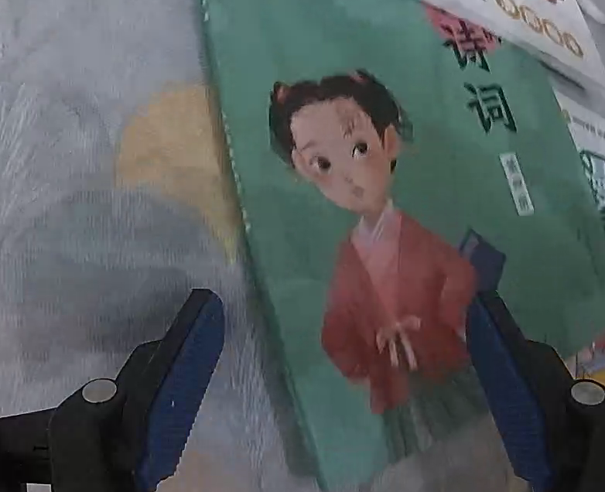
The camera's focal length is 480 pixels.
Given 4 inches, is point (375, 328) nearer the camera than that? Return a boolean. False
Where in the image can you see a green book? (386, 201)
